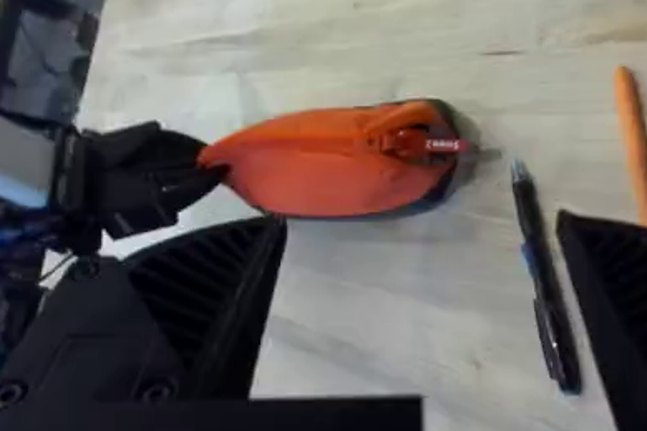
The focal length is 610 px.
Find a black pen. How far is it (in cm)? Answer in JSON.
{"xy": [543, 279], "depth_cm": 36.3}
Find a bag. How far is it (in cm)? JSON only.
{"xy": [324, 163], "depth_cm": 41.9}
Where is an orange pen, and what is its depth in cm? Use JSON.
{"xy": [636, 146], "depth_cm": 34.0}
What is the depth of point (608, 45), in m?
0.373
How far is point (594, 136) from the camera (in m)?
0.367
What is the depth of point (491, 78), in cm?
42.8
